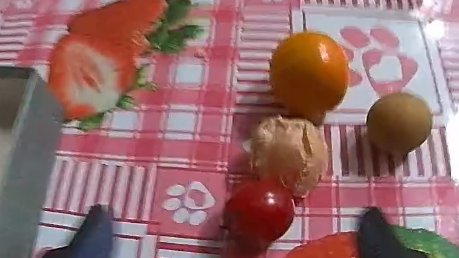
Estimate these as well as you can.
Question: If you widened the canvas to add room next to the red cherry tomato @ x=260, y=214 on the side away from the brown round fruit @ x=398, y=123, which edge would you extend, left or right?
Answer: left

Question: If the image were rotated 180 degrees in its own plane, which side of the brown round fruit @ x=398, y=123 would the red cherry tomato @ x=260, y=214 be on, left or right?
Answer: right

